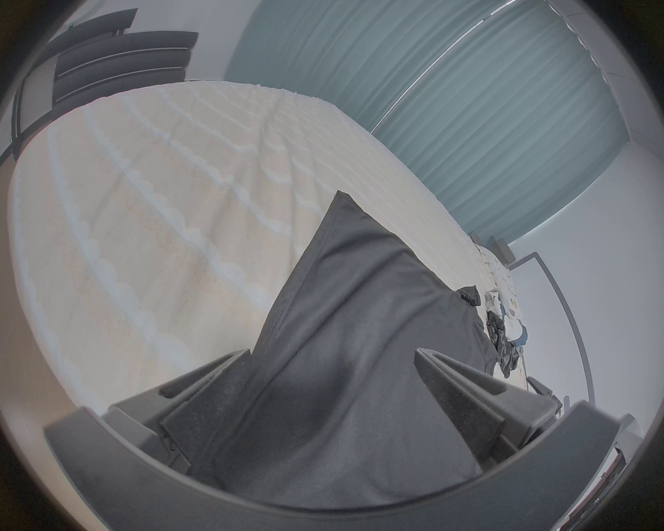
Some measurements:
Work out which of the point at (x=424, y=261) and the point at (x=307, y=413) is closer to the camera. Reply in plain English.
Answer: The point at (x=307, y=413) is nearer.
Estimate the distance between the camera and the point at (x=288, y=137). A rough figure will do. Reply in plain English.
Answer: Estimated at 13 in.
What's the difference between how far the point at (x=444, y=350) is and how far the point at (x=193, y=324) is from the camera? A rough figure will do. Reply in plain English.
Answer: Approximately 6 in.
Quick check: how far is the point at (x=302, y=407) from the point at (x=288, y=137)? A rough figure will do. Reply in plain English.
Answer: Somewhere around 18 in.
